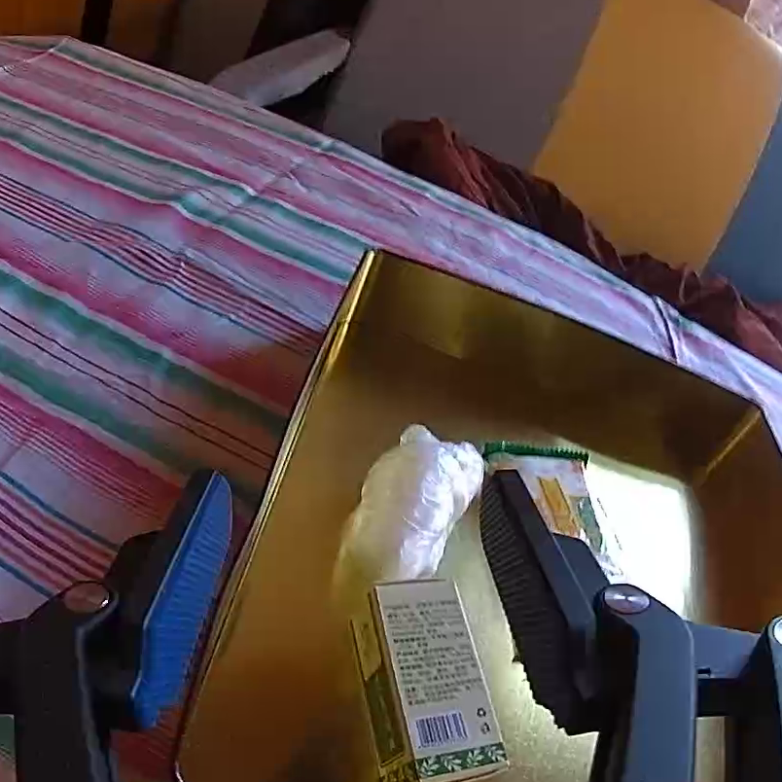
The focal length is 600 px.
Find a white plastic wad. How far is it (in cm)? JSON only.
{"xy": [412, 510], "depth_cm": 19.8}
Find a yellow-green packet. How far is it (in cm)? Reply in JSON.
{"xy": [563, 490], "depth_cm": 25.2}
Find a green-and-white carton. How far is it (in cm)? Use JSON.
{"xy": [434, 685], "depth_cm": 14.9}
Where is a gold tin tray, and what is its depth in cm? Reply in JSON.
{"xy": [738, 422], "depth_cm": 31.6}
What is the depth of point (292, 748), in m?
0.15
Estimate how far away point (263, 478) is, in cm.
23.9
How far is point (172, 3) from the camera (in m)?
1.16
